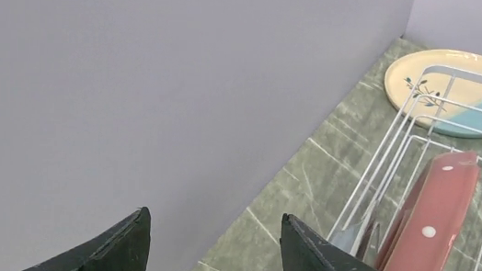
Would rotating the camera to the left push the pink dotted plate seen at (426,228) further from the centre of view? yes
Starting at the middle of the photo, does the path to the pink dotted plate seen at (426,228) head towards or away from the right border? towards
